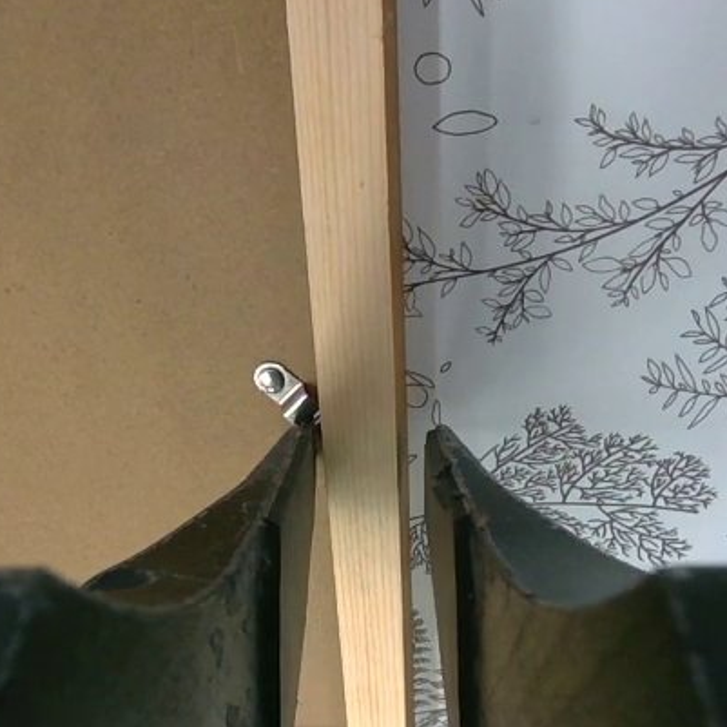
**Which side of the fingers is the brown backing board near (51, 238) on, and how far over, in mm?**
66 mm to the left

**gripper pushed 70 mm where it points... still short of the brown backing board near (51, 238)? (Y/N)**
N

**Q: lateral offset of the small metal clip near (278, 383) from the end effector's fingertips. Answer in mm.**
19 mm to the left

